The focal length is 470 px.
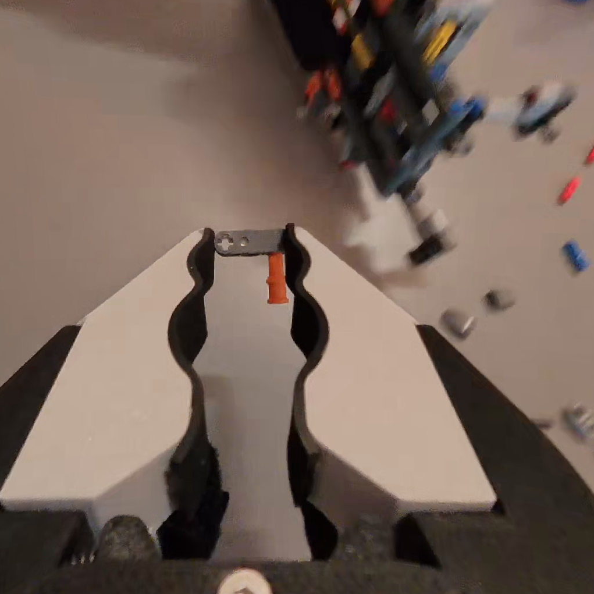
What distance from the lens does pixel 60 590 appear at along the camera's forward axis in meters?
0.05

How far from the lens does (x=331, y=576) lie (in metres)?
0.05

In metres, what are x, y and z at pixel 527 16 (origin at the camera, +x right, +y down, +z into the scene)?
(0.142, -0.178, 0.305)

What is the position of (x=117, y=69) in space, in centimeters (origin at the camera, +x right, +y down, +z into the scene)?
(-10.4, -13.0, 25.2)

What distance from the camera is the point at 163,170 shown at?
24.0 centimetres

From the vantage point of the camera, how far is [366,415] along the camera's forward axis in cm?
7.8

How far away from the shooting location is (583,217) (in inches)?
10.67

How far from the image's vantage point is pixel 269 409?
0.716ft

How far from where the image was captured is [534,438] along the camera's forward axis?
7.7 centimetres

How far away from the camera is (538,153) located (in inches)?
10.96

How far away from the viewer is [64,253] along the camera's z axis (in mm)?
221
